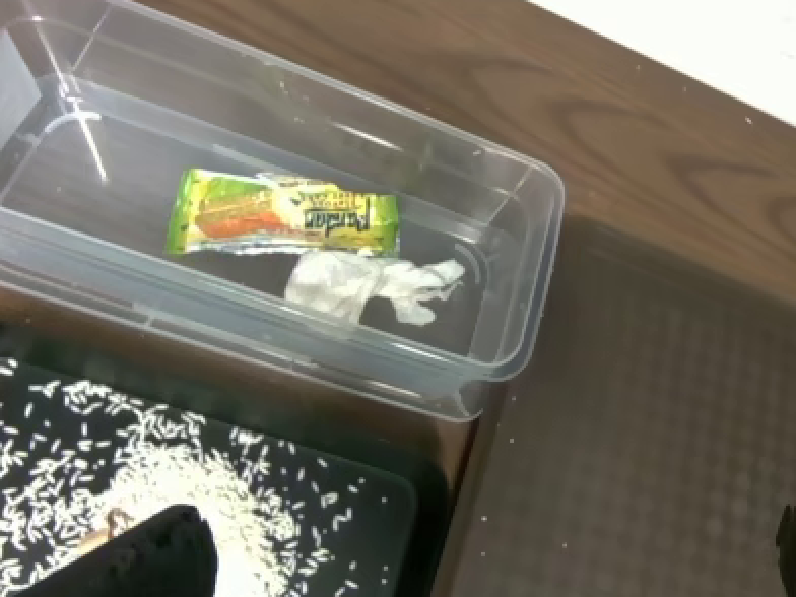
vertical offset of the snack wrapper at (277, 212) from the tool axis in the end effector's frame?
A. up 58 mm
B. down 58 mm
B
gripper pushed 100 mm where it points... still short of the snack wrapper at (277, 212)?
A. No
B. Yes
B
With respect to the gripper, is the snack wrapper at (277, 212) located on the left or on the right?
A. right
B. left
B
